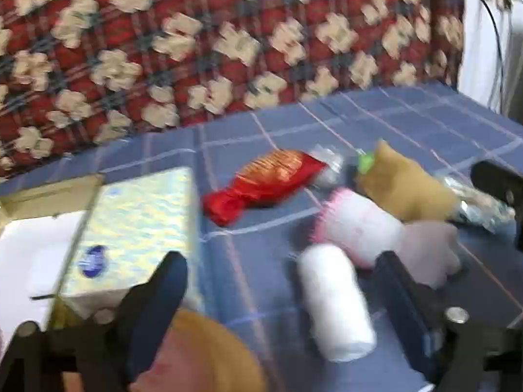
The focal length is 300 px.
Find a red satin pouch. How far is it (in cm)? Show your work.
Pixel: (270, 177)
Opposite edges: (210, 218), (306, 154)
Size in pixels = sqrt((306 - 210)^2 + (218 - 154)^2) = 115 px
Real size ≈ 11.0 cm
Distance = focal length * real size / size in pixels = 300 * 11.0 / 115 = 28.7 cm
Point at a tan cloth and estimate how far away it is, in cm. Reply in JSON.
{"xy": [398, 184], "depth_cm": 19.2}
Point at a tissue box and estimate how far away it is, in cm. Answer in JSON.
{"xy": [141, 219], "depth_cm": 19.9}
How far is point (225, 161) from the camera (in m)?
0.37
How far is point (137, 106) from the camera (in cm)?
43.9
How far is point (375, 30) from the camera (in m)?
0.51
